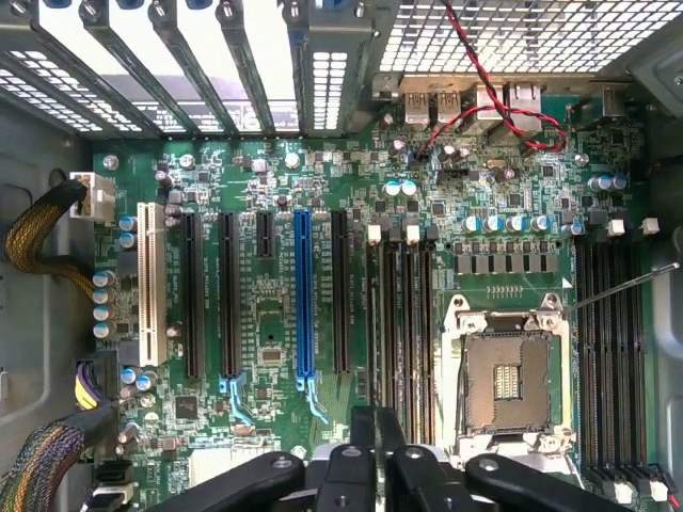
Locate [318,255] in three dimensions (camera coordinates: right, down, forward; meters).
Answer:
(-0.012, -0.003, 0.238)

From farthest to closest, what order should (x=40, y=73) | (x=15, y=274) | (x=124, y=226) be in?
1. (x=124, y=226)
2. (x=15, y=274)
3. (x=40, y=73)

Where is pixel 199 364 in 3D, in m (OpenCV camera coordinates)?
(-0.077, 0.056, 0.227)

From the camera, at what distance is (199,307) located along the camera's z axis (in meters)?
0.23

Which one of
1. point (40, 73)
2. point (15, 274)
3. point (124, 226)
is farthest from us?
point (124, 226)

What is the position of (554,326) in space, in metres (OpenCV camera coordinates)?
(0.123, 0.038, 0.240)

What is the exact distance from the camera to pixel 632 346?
0.24 m

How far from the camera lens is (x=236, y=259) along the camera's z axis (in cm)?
22.9

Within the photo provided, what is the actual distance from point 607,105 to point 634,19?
0.220ft

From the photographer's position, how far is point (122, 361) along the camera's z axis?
0.740 ft

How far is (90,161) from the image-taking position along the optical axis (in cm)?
23.3

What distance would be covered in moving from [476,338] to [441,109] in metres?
0.13

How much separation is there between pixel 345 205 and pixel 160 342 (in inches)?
4.91

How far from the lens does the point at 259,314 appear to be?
0.773ft

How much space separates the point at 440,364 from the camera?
0.24 m

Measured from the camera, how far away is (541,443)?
240mm

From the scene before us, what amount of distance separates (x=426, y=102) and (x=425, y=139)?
22 millimetres

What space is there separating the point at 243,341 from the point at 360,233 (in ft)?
0.29

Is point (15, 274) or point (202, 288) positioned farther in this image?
point (202, 288)

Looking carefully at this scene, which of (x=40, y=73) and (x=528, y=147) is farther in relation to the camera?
(x=528, y=147)

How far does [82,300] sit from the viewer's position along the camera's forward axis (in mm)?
229

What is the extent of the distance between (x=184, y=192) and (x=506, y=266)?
18.7 cm

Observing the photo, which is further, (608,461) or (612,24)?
(608,461)
